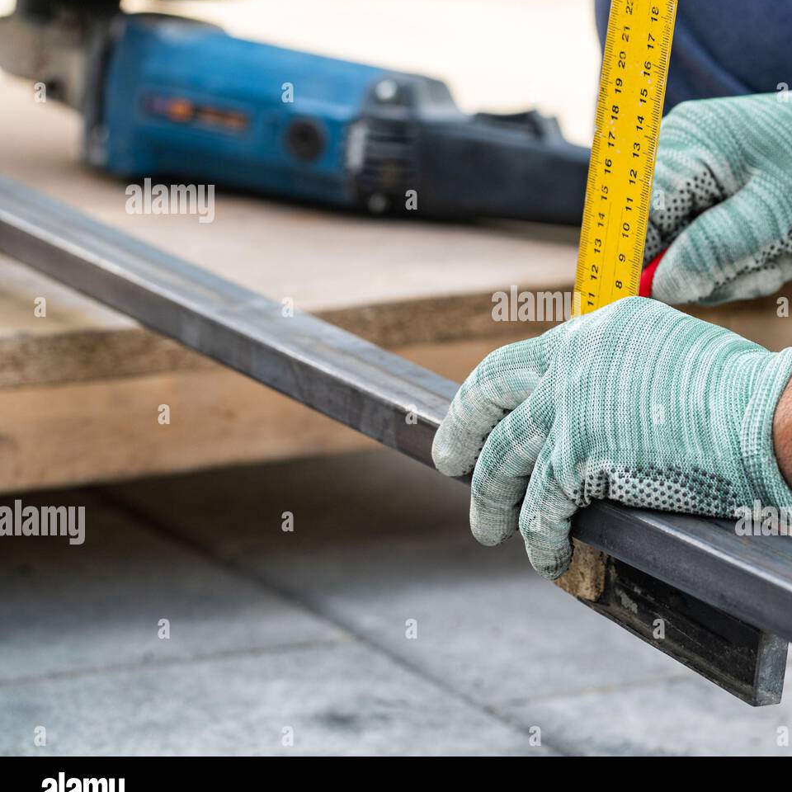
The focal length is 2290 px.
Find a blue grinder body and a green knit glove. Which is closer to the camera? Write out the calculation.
Blue grinder body: at (318, 130), depth ≈ 136.4 cm
Green knit glove: at (619, 426), depth ≈ 84.6 cm
Comparison: 84.6 < 136.4
Answer: green knit glove
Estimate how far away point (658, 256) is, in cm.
98.8
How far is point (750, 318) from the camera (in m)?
1.294
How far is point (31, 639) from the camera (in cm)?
117.3
